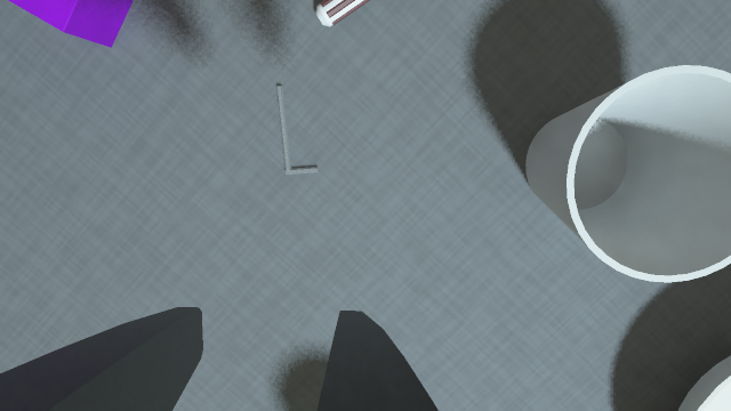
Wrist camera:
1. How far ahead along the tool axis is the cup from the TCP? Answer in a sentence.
In the pointing direction, the distance still to close between the jaws and the cup is 13.9 cm.
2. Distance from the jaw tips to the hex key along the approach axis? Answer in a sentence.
Along the gripper's pointing direction, the hex key lies ahead of the fingertips by 15.9 cm.
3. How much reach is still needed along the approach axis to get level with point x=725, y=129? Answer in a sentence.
Looking down the gripper's axis, the fingertips are behind point x=725, y=129 by 8.7 cm.
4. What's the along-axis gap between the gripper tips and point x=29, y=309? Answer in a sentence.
Measured along the approach axis, the fingertips are short of point x=29, y=309 by 16.4 cm.
